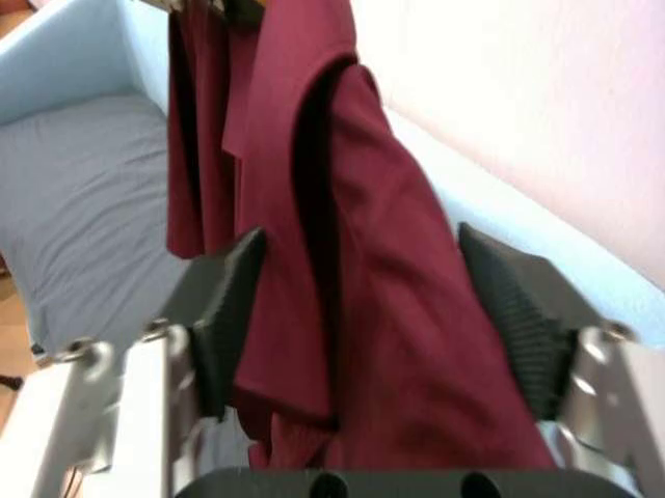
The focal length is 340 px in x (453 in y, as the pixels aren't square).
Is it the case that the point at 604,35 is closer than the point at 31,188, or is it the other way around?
the point at 604,35

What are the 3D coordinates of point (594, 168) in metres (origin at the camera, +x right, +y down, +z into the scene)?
(0.498, -0.116, 0.622)

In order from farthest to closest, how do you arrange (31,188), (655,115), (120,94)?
(120,94), (31,188), (655,115)

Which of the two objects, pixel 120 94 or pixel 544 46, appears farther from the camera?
pixel 120 94

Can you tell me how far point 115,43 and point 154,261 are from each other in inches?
30.59

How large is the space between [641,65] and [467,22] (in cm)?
28.7

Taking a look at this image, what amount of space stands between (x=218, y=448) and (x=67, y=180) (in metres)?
0.714

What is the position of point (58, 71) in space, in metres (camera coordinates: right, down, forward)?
(-0.863, -0.433, 1.067)

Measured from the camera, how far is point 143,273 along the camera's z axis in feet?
2.376

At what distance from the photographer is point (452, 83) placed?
0.733 metres

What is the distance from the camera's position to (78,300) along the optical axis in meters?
0.685

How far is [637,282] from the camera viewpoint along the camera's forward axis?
61.4 centimetres

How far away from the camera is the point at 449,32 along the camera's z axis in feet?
2.281

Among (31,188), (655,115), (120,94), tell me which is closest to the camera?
(655,115)

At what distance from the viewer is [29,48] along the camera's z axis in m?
1.004

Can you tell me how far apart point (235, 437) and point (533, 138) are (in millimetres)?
699

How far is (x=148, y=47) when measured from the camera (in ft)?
3.555

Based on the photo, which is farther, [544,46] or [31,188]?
[31,188]

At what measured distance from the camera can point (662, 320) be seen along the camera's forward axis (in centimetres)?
58.0

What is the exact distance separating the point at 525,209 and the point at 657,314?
9.89 inches

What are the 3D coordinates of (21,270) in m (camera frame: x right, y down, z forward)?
(-0.688, 0.031, 0.747)

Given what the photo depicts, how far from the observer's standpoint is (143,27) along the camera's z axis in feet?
3.475

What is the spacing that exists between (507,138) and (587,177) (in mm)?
154
